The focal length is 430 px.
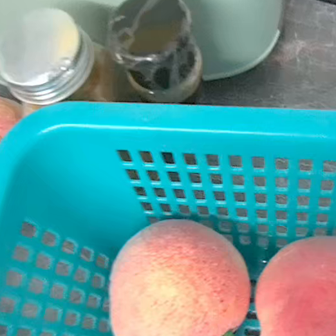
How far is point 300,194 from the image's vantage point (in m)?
0.201

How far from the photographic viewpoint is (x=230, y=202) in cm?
22.1

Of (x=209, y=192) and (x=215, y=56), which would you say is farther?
(x=215, y=56)

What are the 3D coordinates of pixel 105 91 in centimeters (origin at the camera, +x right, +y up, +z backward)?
(-3.0, 3.6, -23.2)

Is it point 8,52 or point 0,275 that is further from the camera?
point 8,52

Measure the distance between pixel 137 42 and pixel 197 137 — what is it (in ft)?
0.179

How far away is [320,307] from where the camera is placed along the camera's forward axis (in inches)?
6.78

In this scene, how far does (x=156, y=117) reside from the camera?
0.193m

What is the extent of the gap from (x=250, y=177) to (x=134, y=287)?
2.83 inches

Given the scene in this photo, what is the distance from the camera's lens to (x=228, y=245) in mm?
216

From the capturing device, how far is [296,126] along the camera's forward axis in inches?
6.85

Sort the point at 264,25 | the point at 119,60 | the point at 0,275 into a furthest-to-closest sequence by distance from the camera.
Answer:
1. the point at 264,25
2. the point at 119,60
3. the point at 0,275

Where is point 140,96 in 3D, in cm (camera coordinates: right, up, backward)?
(-1.3, 3.5, -24.2)

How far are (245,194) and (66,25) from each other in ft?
0.364

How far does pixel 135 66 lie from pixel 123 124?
0.104 feet

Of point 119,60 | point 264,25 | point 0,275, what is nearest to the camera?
point 0,275

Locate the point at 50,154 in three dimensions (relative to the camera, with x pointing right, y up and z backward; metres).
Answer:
(-0.052, 0.005, -0.212)

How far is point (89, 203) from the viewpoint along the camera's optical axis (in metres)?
0.234

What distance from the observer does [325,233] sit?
221 mm

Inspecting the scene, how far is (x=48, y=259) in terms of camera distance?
0.719ft

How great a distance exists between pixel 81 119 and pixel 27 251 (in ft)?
0.201

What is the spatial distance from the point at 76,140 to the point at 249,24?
129 mm
